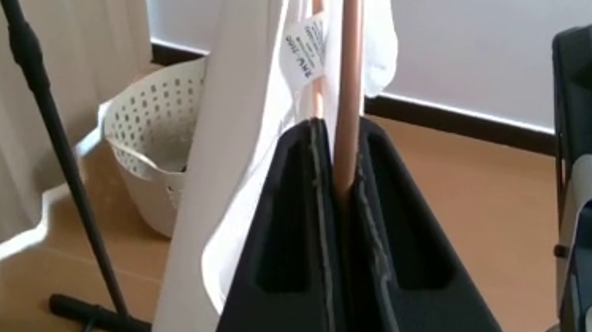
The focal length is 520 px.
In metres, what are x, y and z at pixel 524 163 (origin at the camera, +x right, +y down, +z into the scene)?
(0.711, -0.007, 1.608)

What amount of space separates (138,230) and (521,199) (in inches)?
43.20

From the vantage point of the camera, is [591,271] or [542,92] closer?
[591,271]

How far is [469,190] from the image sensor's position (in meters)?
1.55

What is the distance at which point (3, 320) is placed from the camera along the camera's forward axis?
1198 mm

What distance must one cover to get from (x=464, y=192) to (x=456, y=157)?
5.49 inches

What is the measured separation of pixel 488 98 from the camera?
1.54 m

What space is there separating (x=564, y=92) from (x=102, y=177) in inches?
51.13

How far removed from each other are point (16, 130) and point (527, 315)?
128.8cm

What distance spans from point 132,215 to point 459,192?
951 mm

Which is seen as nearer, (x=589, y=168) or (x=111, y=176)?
(x=589, y=168)

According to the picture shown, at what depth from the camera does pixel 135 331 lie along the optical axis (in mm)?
1184

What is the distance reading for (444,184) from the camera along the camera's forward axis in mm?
1572

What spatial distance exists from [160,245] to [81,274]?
204mm

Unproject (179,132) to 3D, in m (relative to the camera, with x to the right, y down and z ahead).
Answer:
(-0.330, -0.096, 1.450)

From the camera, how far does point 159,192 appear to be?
1187mm

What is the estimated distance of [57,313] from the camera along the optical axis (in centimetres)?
121.5

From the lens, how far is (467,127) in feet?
5.35

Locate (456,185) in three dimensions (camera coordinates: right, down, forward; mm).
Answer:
(485, 60, 1565)

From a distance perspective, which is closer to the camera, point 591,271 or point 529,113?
point 591,271

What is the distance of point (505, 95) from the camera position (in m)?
1.51
